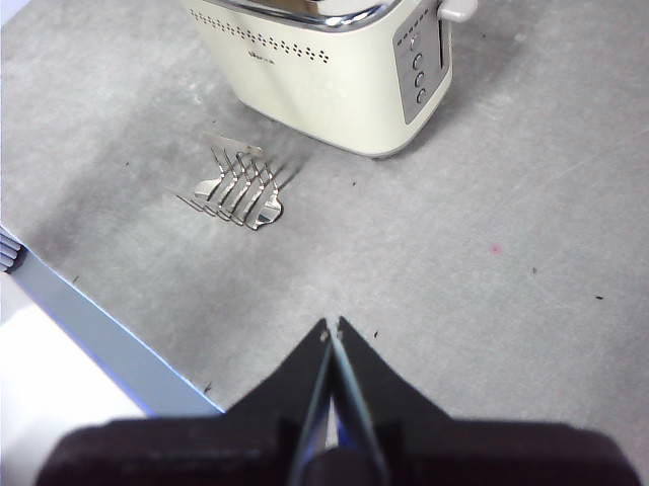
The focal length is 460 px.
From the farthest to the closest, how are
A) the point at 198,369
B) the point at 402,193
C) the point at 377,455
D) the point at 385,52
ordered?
1. the point at 402,193
2. the point at 198,369
3. the point at 385,52
4. the point at 377,455

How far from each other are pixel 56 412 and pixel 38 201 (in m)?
0.277

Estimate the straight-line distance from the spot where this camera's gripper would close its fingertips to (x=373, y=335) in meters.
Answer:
0.290

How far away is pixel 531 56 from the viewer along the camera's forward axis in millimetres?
498

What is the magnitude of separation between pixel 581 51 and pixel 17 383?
2.242 feet

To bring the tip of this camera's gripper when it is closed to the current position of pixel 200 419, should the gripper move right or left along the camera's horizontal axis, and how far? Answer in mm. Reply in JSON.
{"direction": "left", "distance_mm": 18}

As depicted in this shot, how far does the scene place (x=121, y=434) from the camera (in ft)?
0.181

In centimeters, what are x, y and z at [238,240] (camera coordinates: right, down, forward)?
(-10.0, -0.1, 48.5)

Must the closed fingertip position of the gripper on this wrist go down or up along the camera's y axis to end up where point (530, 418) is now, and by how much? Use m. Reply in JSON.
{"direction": "down", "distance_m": 0.105}

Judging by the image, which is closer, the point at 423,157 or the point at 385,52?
the point at 385,52

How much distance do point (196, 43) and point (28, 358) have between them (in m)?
0.455

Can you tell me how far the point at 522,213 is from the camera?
1.384 ft

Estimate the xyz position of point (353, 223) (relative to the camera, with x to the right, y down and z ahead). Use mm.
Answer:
(21, -18, 461)

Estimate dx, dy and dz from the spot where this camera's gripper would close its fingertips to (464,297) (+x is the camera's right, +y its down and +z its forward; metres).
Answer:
(0.115, 0.020, 0.278)

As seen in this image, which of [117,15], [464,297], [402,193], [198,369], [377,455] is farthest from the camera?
[117,15]

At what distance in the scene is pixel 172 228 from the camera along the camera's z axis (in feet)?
1.683

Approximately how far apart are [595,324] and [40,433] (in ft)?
1.681

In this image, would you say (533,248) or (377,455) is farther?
(533,248)

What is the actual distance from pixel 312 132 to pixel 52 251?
0.338 metres

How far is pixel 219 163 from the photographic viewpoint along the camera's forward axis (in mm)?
537

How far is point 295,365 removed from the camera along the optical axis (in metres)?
0.099

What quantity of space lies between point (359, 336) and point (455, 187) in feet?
1.191

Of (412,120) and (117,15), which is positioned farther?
(117,15)

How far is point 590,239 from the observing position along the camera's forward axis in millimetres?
397

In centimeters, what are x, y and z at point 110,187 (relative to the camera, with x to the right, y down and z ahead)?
(-27.3, -6.6, 56.4)

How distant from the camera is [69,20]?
75.2 cm

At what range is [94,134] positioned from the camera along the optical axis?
61.4cm
